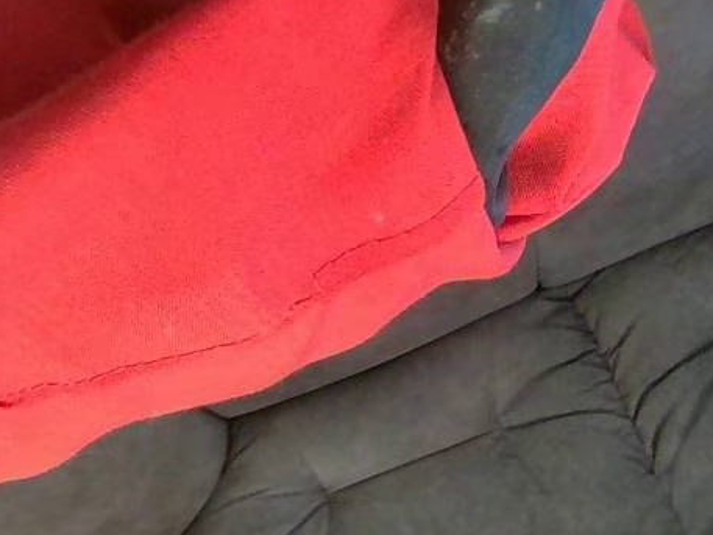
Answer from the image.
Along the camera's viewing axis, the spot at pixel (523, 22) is 0.06 m out.
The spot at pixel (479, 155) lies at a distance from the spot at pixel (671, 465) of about 0.79 m.
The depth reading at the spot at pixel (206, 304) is 0.07 m.
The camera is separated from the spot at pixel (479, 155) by 0.07 m.
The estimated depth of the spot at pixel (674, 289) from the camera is 0.75 m.
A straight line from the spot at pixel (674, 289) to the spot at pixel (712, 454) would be 0.19 m long.
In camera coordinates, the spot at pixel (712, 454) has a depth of 0.72 m.
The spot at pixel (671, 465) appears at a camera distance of 0.73 m.
